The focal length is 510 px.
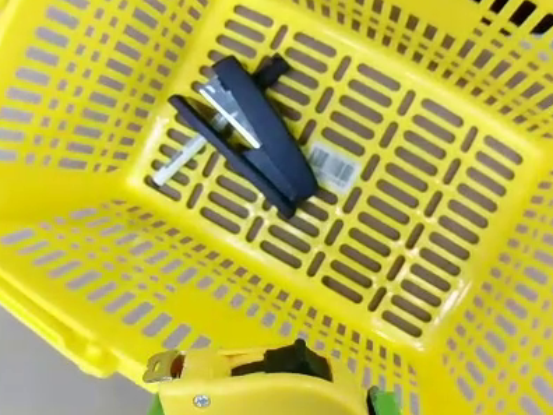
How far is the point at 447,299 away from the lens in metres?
0.37

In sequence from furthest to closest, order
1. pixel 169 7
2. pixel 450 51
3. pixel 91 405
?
pixel 91 405, pixel 169 7, pixel 450 51

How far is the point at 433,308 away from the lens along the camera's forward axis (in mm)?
368

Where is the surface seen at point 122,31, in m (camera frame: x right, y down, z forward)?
(-0.097, -0.113, 0.301)

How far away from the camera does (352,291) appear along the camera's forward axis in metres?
0.38

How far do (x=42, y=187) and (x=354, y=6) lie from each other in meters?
0.23

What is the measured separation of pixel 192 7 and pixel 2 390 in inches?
15.86

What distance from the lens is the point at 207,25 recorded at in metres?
0.38

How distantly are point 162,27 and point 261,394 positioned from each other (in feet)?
0.95

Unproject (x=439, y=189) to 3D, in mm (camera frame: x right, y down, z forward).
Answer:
(120, -15, 363)

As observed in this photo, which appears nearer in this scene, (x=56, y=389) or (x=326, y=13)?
(x=326, y=13)

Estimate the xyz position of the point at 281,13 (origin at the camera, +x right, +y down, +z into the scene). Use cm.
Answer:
(0.4, -15.0, 37.4)

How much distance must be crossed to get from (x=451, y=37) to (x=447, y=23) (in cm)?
2.3

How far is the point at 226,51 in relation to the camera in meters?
0.38

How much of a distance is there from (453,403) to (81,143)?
296 mm

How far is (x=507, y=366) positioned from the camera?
0.864 feet

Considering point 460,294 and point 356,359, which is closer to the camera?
point 356,359

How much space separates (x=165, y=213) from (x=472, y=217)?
0.24 metres

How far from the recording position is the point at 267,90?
0.38 meters

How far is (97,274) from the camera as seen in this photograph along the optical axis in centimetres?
26.5

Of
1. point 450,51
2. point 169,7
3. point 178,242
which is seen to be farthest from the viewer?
point 178,242

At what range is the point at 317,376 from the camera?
0.12 m

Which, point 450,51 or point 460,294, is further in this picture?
point 460,294
